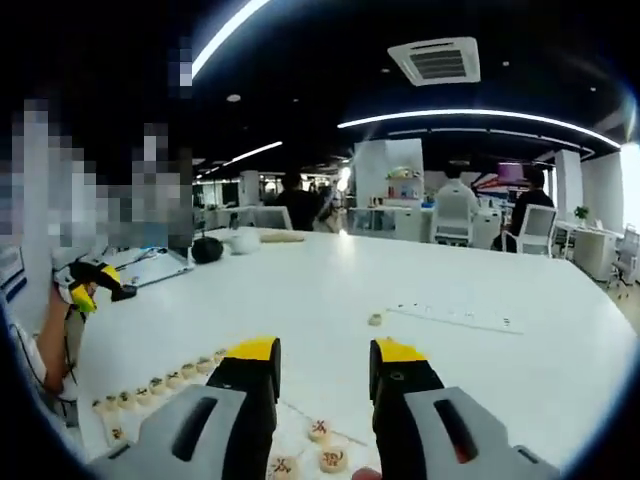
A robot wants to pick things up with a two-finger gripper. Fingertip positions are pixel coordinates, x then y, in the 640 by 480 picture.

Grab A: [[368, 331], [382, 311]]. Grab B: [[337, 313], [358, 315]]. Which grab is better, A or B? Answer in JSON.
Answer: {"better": "A", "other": "misses"}

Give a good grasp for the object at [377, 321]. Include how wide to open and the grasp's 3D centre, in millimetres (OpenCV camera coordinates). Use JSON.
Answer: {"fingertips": [[364, 320], [386, 321]], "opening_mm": 41, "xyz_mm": [92, 142, 350]}

